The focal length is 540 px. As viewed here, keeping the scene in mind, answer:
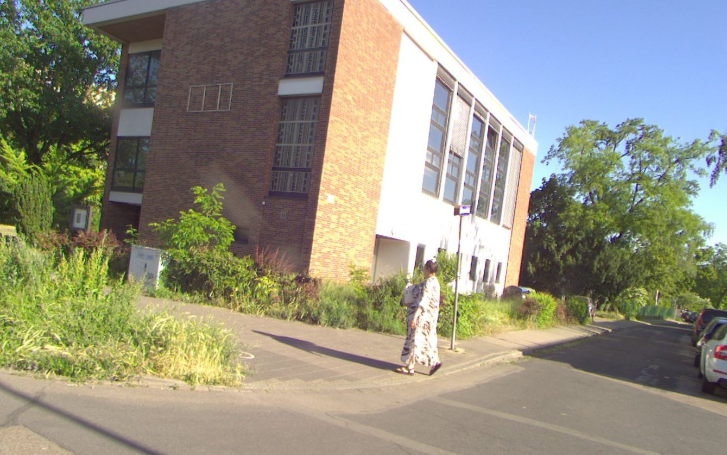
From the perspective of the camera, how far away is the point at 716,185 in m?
24.0

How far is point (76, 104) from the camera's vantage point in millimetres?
24458

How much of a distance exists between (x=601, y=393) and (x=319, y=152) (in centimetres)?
1011

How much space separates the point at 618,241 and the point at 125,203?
37.9 metres

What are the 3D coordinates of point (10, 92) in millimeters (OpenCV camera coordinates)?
(-15553, -5700, 23674)

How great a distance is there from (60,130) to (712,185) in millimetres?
29828

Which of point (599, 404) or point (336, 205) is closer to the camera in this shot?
point (599, 404)

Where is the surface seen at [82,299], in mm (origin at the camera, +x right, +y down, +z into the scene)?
(-3507, 856, 6548)

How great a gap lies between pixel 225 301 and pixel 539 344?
8671 mm

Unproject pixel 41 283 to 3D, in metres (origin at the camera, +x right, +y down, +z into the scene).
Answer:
(-3.73, 0.62, 6.08)

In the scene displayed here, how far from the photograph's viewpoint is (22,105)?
79.4ft

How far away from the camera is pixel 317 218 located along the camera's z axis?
15.8m

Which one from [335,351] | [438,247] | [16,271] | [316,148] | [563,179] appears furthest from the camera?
[563,179]

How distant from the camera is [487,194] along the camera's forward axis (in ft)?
95.6

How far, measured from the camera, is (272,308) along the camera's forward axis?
1163 centimetres

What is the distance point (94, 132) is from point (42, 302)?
25674 millimetres

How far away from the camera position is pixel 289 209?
53.8ft

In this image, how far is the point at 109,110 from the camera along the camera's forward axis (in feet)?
90.0

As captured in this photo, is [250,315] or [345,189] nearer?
[250,315]

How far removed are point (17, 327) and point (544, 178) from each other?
4905 cm

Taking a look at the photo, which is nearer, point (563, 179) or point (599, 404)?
point (599, 404)

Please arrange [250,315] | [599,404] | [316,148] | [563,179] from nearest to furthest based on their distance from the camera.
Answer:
[599,404] → [250,315] → [316,148] → [563,179]

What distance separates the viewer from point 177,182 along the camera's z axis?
19111 millimetres
